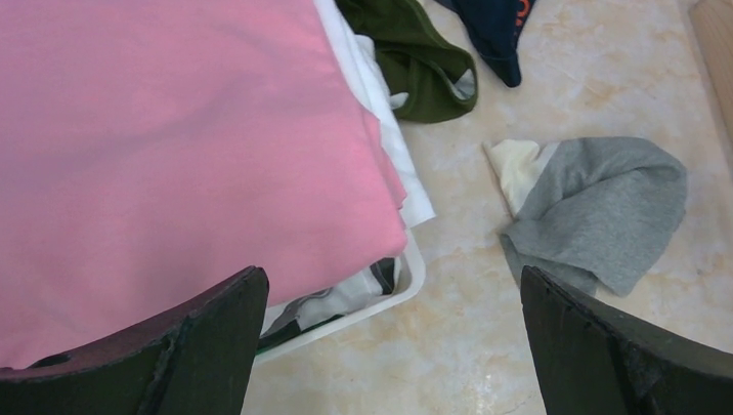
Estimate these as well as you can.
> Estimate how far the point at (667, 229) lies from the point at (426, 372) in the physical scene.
0.250 metres
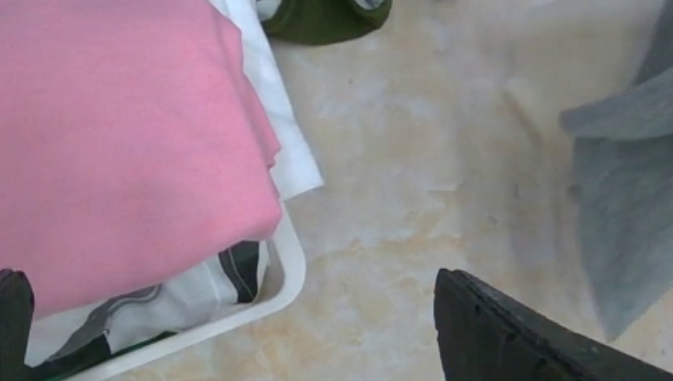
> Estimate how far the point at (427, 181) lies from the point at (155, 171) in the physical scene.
0.231 metres
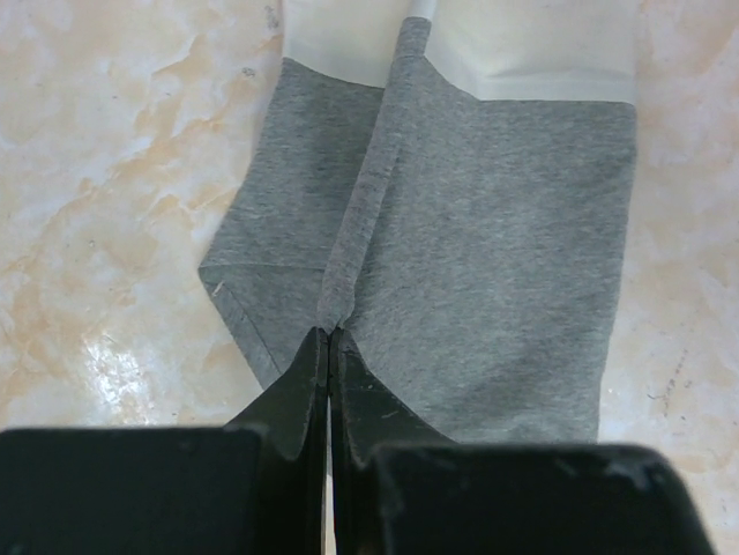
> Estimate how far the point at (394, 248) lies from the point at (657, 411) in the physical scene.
0.147 metres
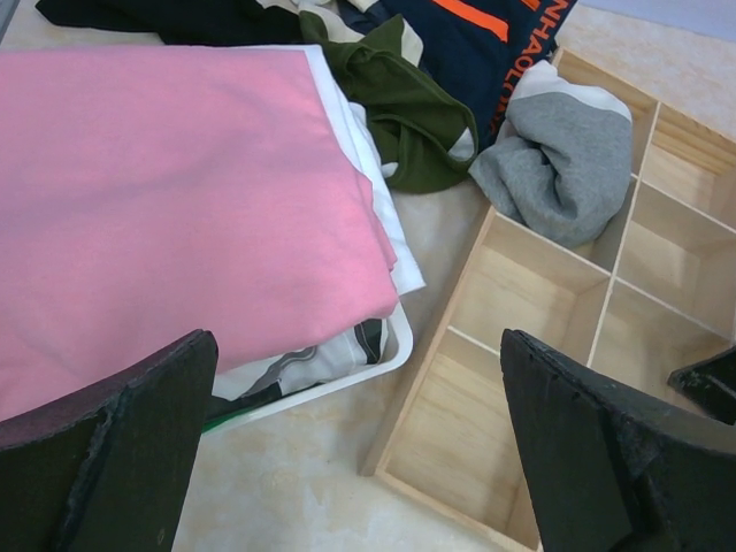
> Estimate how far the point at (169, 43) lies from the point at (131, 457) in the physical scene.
0.444 metres
